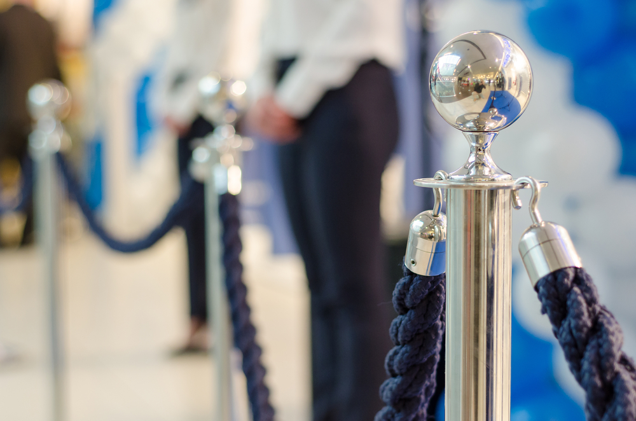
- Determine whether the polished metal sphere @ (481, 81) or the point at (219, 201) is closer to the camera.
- the polished metal sphere @ (481, 81)
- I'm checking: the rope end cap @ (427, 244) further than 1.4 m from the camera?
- no
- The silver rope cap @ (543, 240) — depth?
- 76.3 cm
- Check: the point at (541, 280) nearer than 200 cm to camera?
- yes
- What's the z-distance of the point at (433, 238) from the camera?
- 80.5 cm
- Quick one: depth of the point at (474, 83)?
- 76.6 cm
